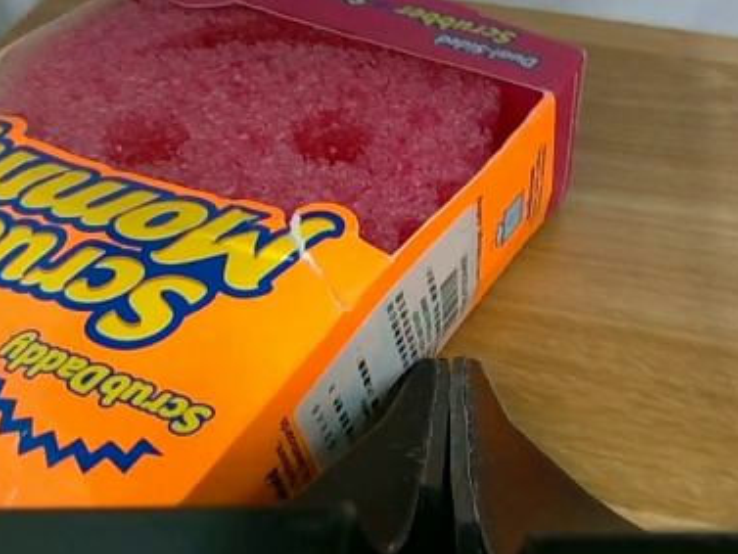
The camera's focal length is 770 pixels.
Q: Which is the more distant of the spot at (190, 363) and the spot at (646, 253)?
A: The spot at (646, 253).
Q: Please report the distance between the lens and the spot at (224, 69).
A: 15.5 centimeters.
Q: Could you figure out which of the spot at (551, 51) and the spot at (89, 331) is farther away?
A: The spot at (551, 51).
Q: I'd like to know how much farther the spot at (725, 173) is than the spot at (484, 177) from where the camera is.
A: 5.6 centimeters.
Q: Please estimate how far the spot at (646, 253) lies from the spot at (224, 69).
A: 10.1 centimeters.
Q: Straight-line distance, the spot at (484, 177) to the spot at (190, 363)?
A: 6.0 centimeters.
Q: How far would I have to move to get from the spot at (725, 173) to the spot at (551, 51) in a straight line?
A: 6.7 centimeters.
